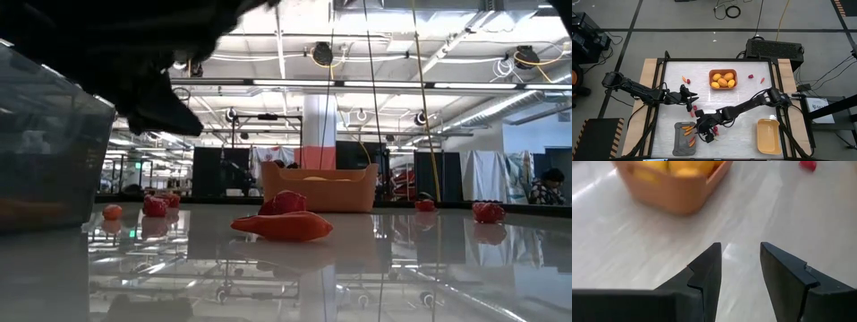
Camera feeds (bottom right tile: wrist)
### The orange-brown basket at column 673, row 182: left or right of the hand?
Left.

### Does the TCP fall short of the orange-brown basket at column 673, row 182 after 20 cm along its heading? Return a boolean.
False

